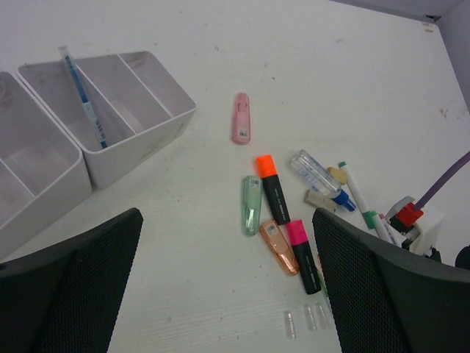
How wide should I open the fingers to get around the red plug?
About 19 mm
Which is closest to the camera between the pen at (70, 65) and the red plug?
The pen
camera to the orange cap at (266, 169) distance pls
About 425 mm
